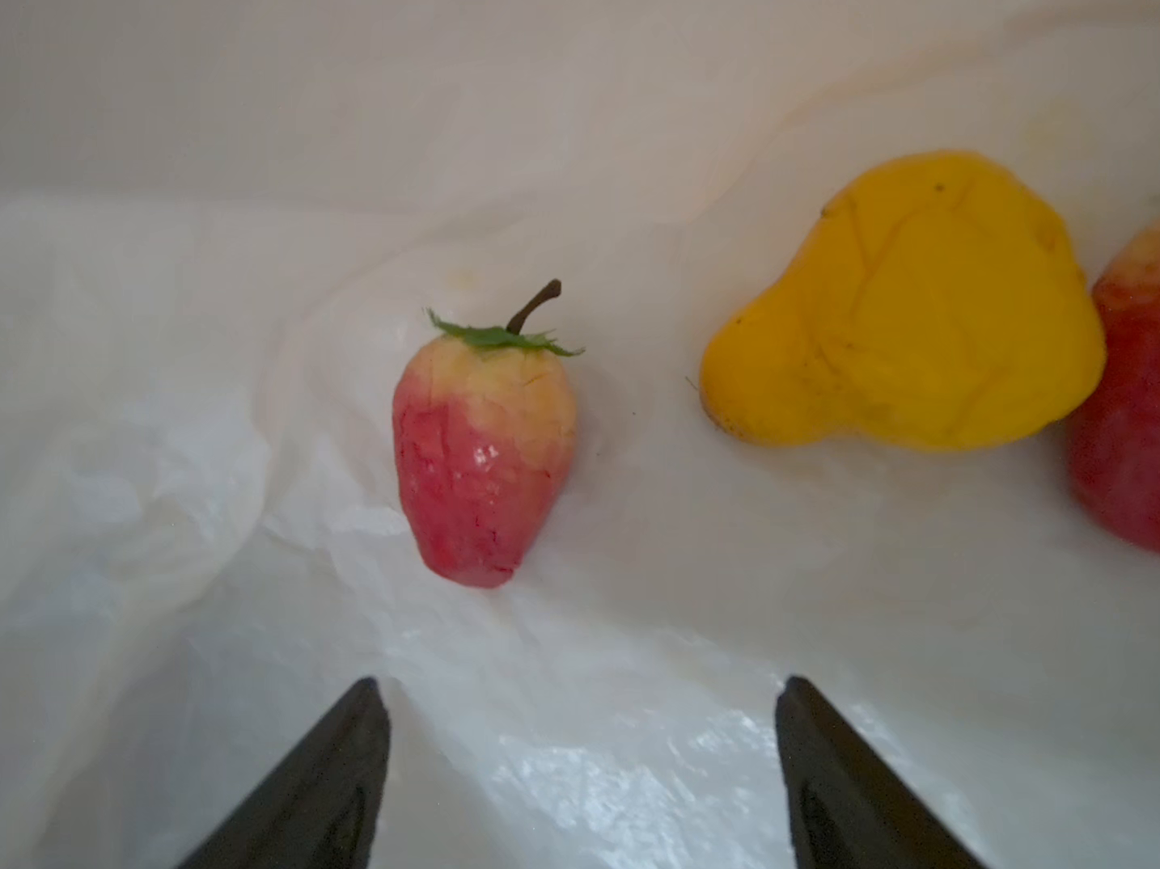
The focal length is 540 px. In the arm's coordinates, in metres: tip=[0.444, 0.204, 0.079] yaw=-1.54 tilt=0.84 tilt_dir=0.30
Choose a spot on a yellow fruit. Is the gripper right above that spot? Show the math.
Yellow fruit: pixel (921, 333)
Where the gripper would land: (640, 667)
Gap right in the picture: about 0.069 m
Gap up in the picture: about 0.063 m
Picture right, in the arm's axes = (cos(yaw), sin(yaw)) = (cos(-1.54), sin(-1.54)) = (0.031, -1.000)
Picture up, in the arm's axes = (-sin(yaw), cos(yaw)) = (1.000, 0.031)
Move = gap right * picture right + gap up * picture up = 0.069 * (0.031, -1.000) + 0.063 * (1.000, 0.031) = (0.065, -0.067) m
New position = tip + move = (0.444, 0.204) + (0.065, -0.067) = (0.509, 0.137) m
Length of the move = sqrt(0.065^2 + (-0.067)^2) = 0.093 m
Lined up (within 0.02 m)? 0.093 >= 0.02, so no
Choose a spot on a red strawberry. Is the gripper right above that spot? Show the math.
Red strawberry: pixel (484, 397)
Where the gripper would land: (640, 667)
Gap right in the picture: about -0.029 m
Gap up in the picture: about 0.063 m
Picture right, in the arm's axes = (cos(yaw), sin(yaw)) = (cos(-1.54), sin(-1.54)) = (0.031, -1.000)
Picture up, in the arm's axes = (-sin(yaw), cos(yaw)) = (1.000, 0.031)
Move = gap right * picture right + gap up * picture up = -0.029 * (0.031, -1.000) + 0.063 * (1.000, 0.031) = (0.062, 0.031) m
New position = tip + move = (0.444, 0.204) + (0.062, 0.031) = (0.506, 0.235) m
Length of the move = sqrt(0.062^2 + 0.031^2) = 0.069 m
Lined up (within 0.02 m)? 0.069 >= 0.02, so no
